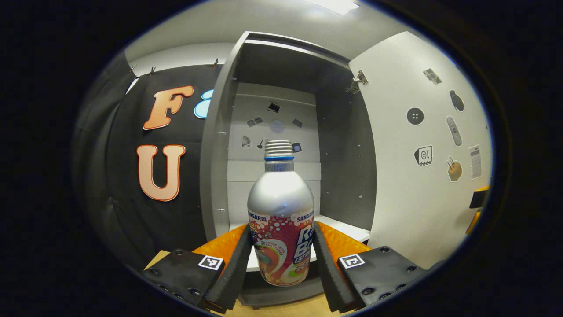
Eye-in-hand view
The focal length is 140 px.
Can you tell me which is farther away, pixel <361, 91> or the silver-shouldered bottle near <281, 207>?
Answer: pixel <361, 91>
Which is further into the scene, pixel <197, 114> or pixel <361, 129>?
Answer: pixel <197, 114>
What's the range from the camera to pixel <251, 164>? (Unit: mm)
Answer: 445
What distance separates the silver-shouldered bottle near <281, 207> from pixel <163, 140>? (Unit: mm)
Answer: 698
Okay, how far behind pixel <386, 149> does pixel <163, 140> sit? (Unit: mm)
Answer: 236
What's the depth of pixel <290, 267> in this frame? (Unit: mm)
Answer: 104
Report the point-to-point distance between pixel <361, 129> and pixel <251, 164>. (Unit: mm)
Answer: 355
